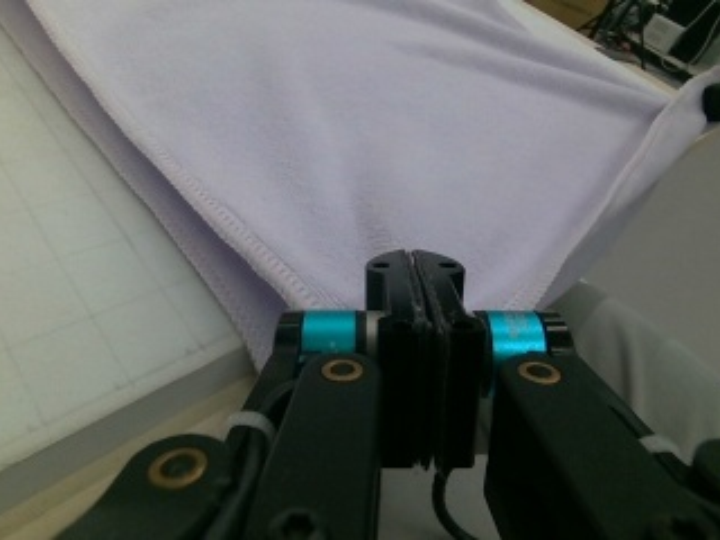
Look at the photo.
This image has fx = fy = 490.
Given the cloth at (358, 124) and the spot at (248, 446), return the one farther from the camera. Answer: The cloth at (358, 124) is further away.
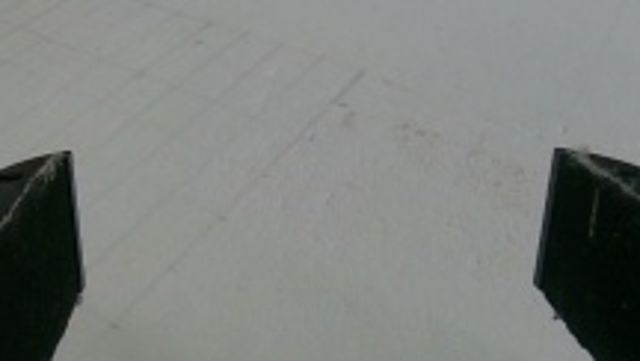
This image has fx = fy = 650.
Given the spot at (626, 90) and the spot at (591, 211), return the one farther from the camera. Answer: The spot at (626, 90) is further away.
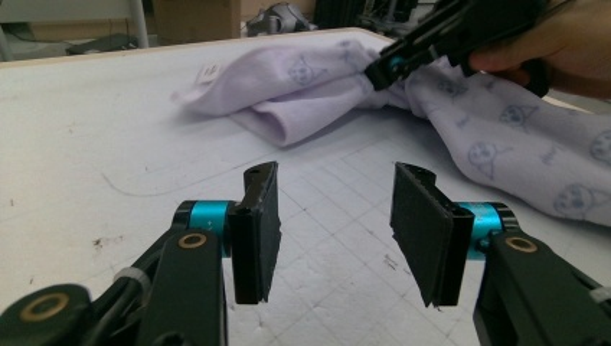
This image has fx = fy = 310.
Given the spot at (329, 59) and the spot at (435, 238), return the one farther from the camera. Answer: The spot at (329, 59) is further away.
